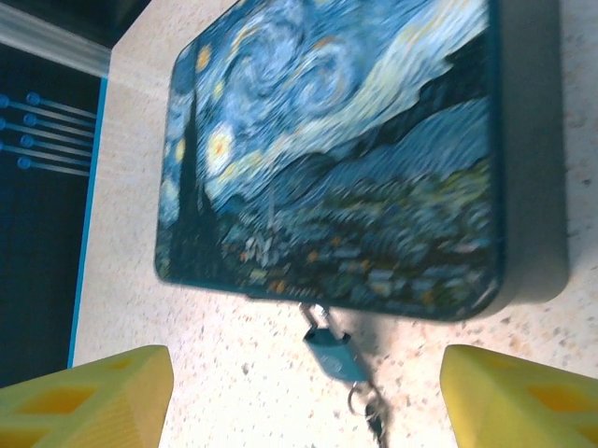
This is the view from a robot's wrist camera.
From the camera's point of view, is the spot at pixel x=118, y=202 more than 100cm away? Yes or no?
no
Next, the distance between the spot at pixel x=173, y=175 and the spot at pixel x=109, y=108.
The spot at pixel x=173, y=175 and the spot at pixel x=109, y=108 sit about 49.2cm from each other.
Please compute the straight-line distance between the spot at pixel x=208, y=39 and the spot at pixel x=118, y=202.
The Euclidean distance from the spot at pixel x=208, y=39 to the spot at pixel x=118, y=202 measures 38.2cm.
